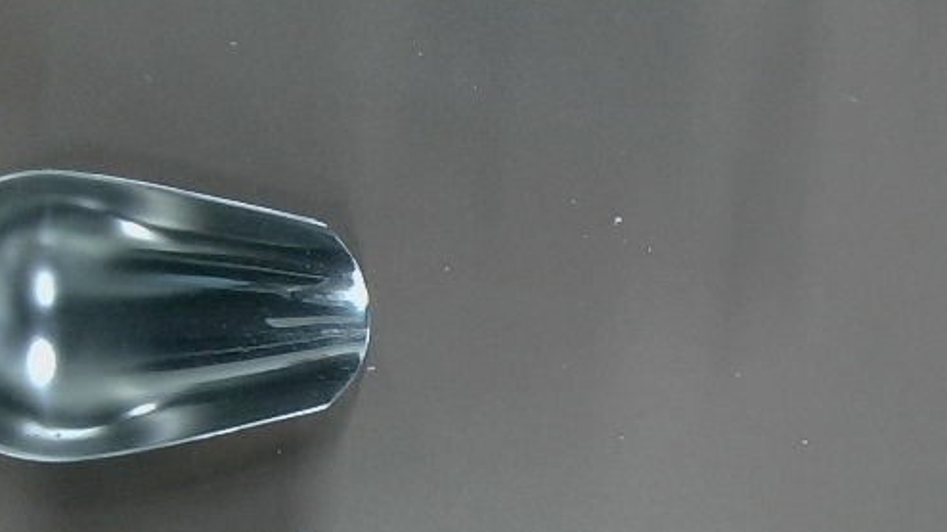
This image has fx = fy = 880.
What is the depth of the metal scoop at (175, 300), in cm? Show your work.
Actual span ≈ 9.1 cm
Edges: (175, 190), (175, 443)
Apparent span = 443 − 190 = 253 px
Depth = focal length × actual span ÷ apparent span = 880 × 9.1 ÷ 253 = 31.7 cm
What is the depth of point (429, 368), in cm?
35.2
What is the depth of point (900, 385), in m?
0.38
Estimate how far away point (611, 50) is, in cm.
35.3
